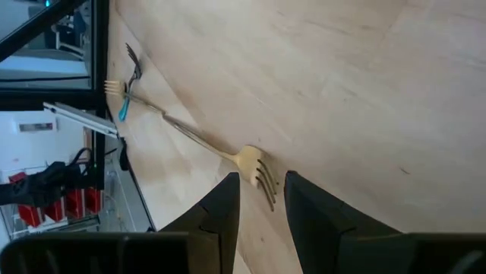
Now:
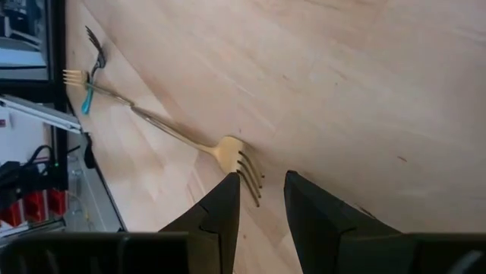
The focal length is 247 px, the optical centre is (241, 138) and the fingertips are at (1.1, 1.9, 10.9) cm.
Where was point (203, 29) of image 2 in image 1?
[227, 46]
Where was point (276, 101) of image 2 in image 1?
[291, 114]
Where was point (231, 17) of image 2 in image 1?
[252, 37]
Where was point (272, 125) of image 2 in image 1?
[289, 137]
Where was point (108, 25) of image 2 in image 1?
[144, 40]
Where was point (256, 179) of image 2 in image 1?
[272, 186]
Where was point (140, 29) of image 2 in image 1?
[173, 45]
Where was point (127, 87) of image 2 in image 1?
[159, 97]
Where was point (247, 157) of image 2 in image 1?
[265, 165]
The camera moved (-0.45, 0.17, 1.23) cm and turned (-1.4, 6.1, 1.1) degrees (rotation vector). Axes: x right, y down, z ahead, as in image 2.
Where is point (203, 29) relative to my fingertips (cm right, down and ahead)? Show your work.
Same point in image 1: (227, 46)
Lens distortion: small, but the shift is too small to rely on once the turn is undone
Depth by eye ≈ 15.0 cm
Right of the camera = (x − centre x) × depth / focal length = (203 − 241) × 15.0 / 247 = -2.3 cm
Down from the camera = (y − centre y) × depth / focal length = (29 − 138) × 15.0 / 247 = -6.6 cm
Offset = (right, down, depth) − fingertips = (-2.3, -6.6, 15.0) − (1.1, 1.9, 10.9) = (-3.4, -8.5, 4.1) cm
Is that point where the fingertips would close? no
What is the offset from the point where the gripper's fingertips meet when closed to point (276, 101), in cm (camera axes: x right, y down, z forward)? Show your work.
Same point in image 1: (291, 114)
Lens distortion: small
Without the rotation = (291, 114) rotated by (1.4, -6.1, -1.1) degrees = (264, 108)
Parallax in x = 264 − 276 = -12 px
Pixels from centre = 264 − 241 = 23 px
Depth = (focal length × move right − pixels from centre × move ahead) / parallax = (247 × (-0.45) − 23 × 1.23) / (-12) = (-111.15 − 28.29) / (-12) = -139.44 / (-12) = 11.6 cm
Right of the camera = (x − centre x) × depth / focal length = (276 − 241) × 11.6 / 247 = 1.6 cm
Down from the camera = (y − centre y) × depth / focal length = (101 − 138) × 11.6 / 247 = -1.7 cm
Offset = (right, down, depth) − fingertips = (1.6, -1.7, 11.6) − (1.1, 1.9, 10.9) = (0.5, -3.6, 0.7) cm
Is that point where the fingertips would close? no
